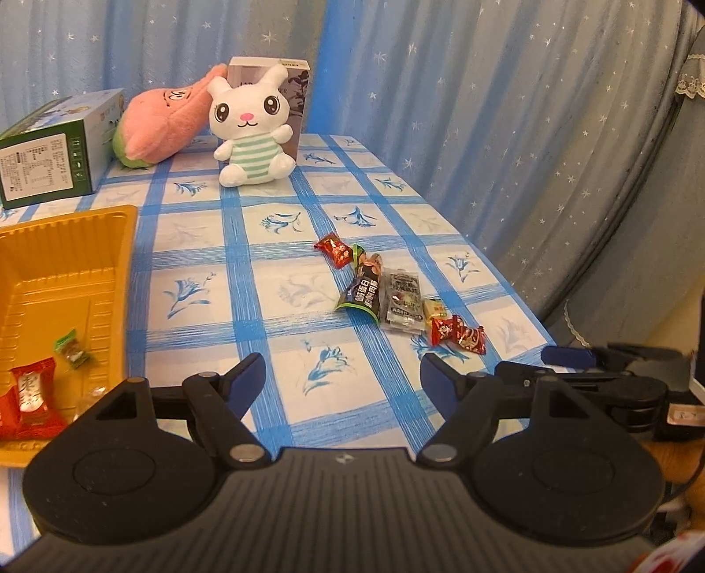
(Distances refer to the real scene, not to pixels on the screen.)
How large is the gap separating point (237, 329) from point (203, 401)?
22.5cm

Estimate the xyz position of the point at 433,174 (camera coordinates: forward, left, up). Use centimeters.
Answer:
(82.5, -23.9, 27.7)

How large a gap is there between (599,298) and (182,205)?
4.184 ft

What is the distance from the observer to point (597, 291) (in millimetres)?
942

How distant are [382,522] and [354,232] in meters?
0.41

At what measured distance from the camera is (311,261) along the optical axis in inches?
15.21

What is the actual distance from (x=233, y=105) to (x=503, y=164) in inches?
31.06

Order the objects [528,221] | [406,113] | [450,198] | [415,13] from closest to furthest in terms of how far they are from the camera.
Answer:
[415,13]
[406,113]
[450,198]
[528,221]

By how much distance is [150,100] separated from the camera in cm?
42.9

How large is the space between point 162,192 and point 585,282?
53.65 inches

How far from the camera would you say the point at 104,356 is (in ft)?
0.77

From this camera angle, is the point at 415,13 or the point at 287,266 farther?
the point at 415,13

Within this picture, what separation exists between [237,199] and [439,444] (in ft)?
1.47

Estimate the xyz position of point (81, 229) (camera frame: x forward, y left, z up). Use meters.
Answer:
(0.270, 0.284, 0.053)

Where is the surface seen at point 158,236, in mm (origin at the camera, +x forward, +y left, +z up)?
(362, 230, 53)

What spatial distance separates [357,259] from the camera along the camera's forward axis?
0.39m

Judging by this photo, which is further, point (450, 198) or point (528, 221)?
point (528, 221)

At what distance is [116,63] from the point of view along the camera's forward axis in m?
0.54

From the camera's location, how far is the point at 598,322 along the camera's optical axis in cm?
91.9

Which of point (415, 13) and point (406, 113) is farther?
point (406, 113)

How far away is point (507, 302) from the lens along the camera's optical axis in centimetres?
40.5

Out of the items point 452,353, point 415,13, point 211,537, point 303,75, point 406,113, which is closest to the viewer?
point 211,537

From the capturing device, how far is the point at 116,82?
568 millimetres
